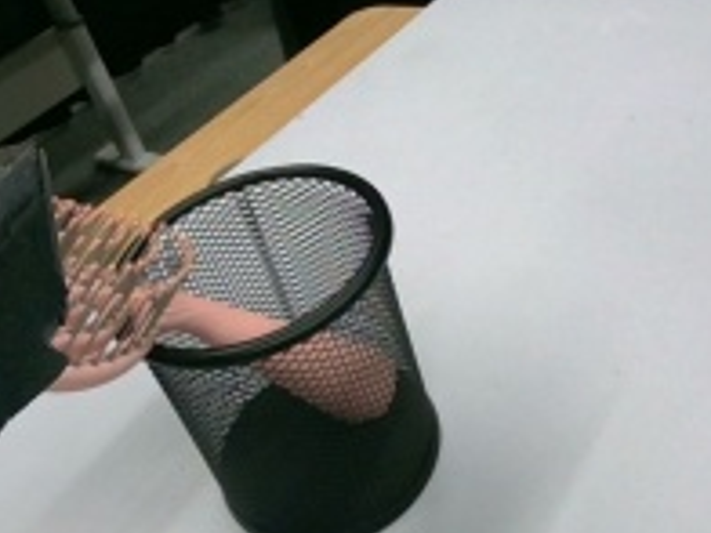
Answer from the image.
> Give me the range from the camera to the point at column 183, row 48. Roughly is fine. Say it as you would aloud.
Eight feet.
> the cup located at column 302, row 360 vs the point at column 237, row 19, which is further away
The point at column 237, row 19.
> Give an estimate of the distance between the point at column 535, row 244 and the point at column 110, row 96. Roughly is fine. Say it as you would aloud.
Five feet.
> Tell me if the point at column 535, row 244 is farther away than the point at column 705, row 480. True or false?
True.
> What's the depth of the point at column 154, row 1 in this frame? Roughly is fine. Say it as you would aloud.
Seven feet.
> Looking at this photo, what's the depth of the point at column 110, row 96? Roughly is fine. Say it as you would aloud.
Six feet.
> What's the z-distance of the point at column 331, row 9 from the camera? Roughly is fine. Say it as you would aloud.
Five feet.
